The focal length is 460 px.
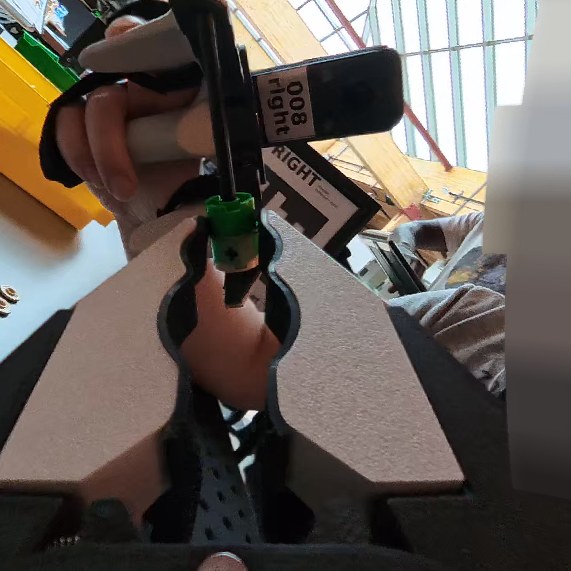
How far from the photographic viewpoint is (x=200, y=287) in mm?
402

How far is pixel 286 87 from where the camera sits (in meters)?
0.26

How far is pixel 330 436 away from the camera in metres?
0.07

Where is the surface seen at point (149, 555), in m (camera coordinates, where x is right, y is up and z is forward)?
(-0.015, -0.030, 0.053)

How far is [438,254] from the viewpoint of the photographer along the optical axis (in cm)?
130.0

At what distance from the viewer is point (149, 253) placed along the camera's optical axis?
109 mm

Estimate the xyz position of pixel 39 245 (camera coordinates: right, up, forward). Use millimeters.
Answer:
(-251, 43, 448)

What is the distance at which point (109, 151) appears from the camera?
0.21m

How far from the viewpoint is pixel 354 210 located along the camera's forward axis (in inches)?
29.79

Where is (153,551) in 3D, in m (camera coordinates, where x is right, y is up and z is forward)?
(-0.015, -0.030, 0.053)

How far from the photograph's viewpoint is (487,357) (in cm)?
44.8

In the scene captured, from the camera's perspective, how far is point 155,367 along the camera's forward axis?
81 millimetres
